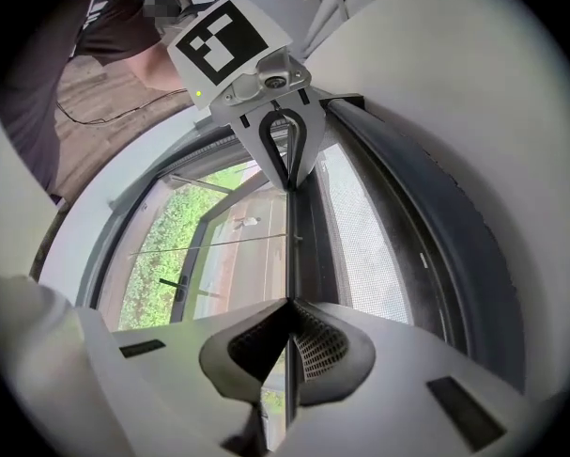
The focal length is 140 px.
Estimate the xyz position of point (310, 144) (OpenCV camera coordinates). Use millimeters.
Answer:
(26, -87, 133)

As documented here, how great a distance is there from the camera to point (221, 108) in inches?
4.31

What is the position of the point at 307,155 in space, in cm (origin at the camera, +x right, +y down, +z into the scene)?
(2.4, -7.8, 14.1)

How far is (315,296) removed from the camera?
0.108 m

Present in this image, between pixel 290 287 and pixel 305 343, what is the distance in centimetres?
4.5

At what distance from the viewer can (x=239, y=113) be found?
0.373 ft

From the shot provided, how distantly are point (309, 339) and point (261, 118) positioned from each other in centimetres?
18.9

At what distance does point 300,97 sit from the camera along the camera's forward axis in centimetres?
10.4

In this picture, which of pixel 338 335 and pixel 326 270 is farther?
pixel 326 270

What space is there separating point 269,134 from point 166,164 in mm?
590

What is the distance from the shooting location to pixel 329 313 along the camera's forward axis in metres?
0.075

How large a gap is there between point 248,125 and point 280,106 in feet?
0.120

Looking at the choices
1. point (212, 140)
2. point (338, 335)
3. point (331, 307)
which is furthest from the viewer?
point (212, 140)

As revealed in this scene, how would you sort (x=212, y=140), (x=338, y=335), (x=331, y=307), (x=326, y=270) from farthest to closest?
(x=212, y=140)
(x=326, y=270)
(x=331, y=307)
(x=338, y=335)

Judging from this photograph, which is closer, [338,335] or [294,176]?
[338,335]

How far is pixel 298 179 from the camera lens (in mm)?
158

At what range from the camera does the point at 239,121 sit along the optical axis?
12.0 cm

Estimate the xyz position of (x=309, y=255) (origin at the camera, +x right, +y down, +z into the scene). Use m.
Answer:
(0.022, 0.024, 0.124)

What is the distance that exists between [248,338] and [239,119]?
17.6cm

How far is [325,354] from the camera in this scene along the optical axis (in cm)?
6.2

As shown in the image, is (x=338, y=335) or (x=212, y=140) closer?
(x=338, y=335)

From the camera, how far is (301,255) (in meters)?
0.126

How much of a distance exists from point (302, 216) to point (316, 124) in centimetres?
9.4
